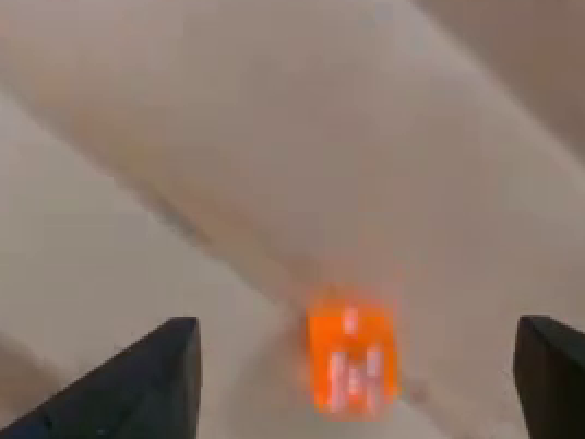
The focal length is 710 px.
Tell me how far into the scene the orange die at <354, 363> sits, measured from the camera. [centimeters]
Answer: 13 cm
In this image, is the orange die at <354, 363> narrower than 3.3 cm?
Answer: Yes
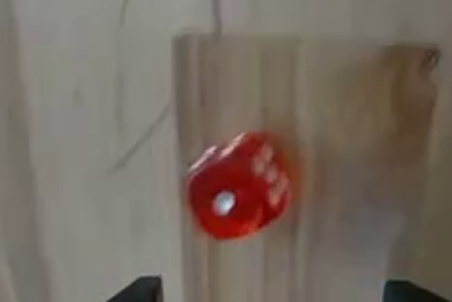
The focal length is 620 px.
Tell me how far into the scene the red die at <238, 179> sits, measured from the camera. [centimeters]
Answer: 10 cm
